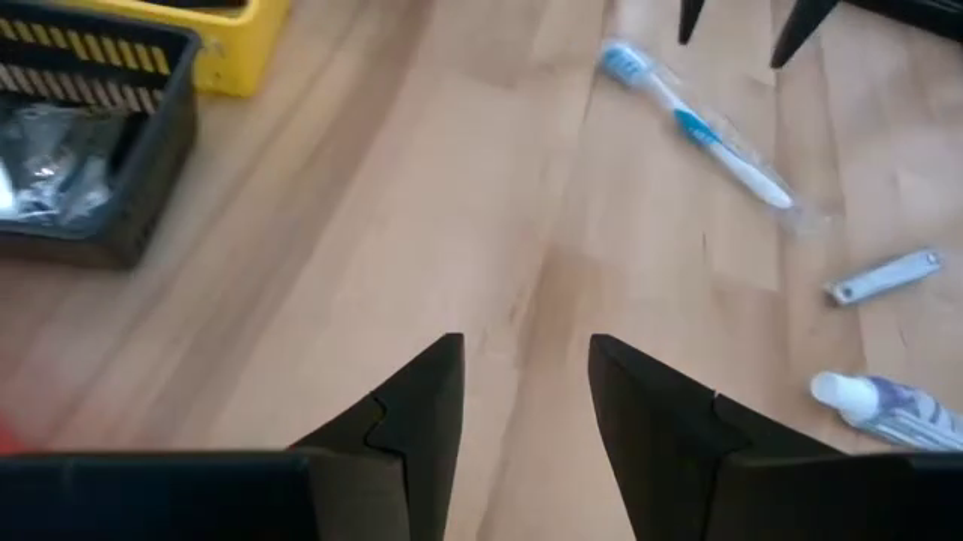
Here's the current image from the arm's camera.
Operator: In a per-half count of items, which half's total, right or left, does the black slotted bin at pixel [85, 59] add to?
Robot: Left
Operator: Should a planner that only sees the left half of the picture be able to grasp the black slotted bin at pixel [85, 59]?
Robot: Yes
